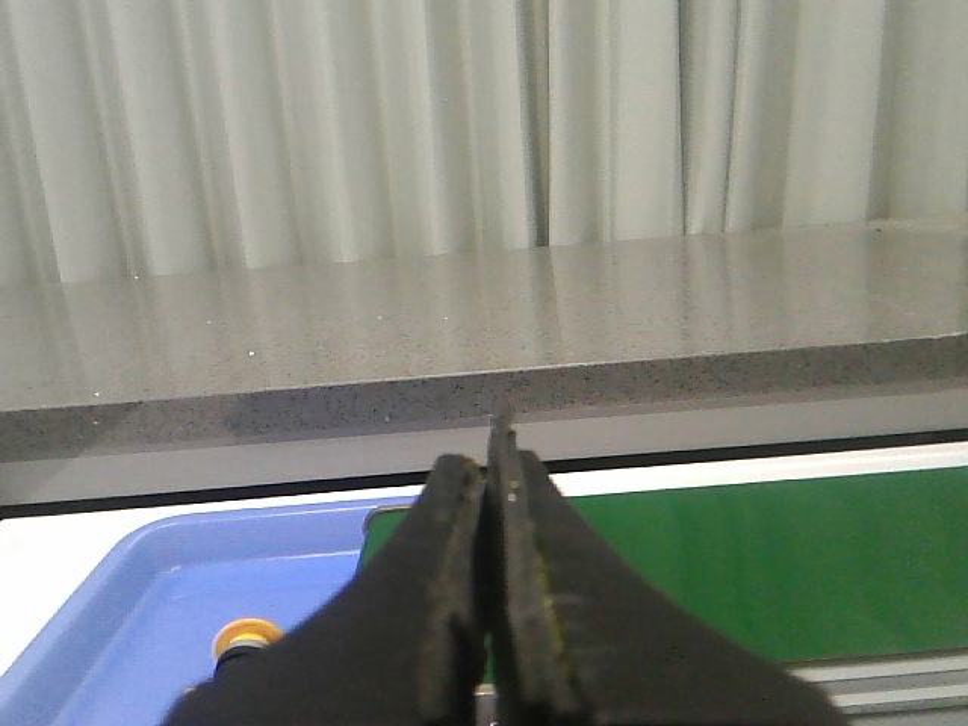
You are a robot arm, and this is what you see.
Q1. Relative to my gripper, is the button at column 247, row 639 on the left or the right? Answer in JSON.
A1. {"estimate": "left"}

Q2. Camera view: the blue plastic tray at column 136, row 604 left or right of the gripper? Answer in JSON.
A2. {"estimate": "left"}

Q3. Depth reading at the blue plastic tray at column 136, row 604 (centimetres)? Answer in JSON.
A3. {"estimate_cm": 47.6}

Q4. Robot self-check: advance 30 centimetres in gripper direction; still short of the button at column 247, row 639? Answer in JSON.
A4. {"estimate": false}

